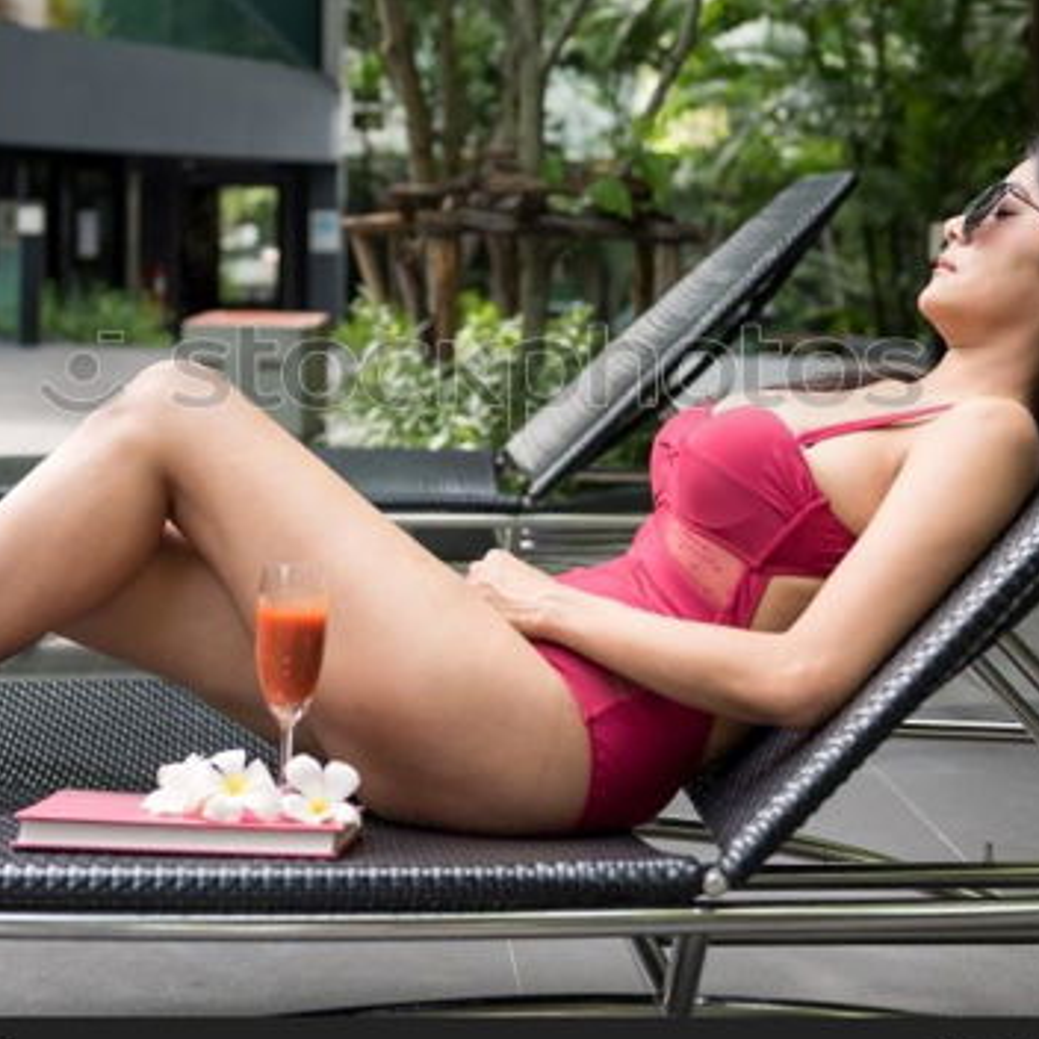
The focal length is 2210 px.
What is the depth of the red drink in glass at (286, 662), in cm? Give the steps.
Edge pixels: (291, 597), (291, 712)
Real size: about 11.5 cm
Size in the image = 712 - 597 = 115 px
Distance from the camera = focal length * real size / size in the image = 2210 * 11.5 / 115 = 221.0 cm
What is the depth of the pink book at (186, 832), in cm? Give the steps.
Edge pixels: (15, 819), (359, 830)
Real size: about 33.2 cm
Size in the image = sqrt((359 - 15)^2 + (830 - 819)^2) = 344 px
Distance from the camera = focal length * real size / size in the image = 2210 * 33.2 / 344 = 213.3 cm
